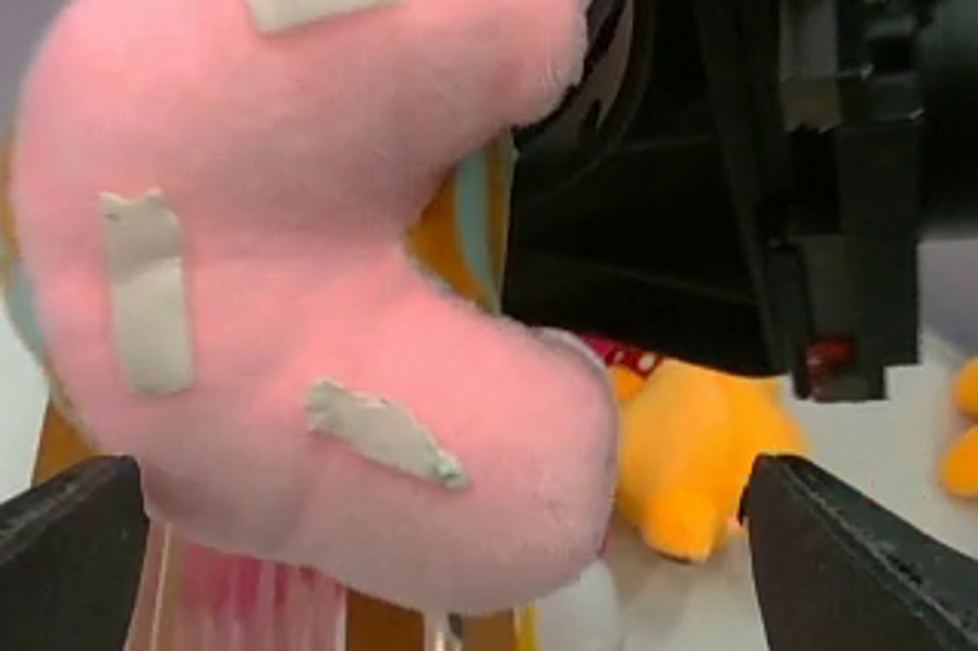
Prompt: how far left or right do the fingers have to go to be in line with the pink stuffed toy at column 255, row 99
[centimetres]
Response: Left: 2.0 cm.

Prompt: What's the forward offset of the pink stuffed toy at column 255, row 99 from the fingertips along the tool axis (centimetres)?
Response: 2.4 cm.

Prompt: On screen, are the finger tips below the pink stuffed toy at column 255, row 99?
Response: Yes.

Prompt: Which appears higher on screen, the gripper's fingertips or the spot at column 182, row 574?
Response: The gripper's fingertips.

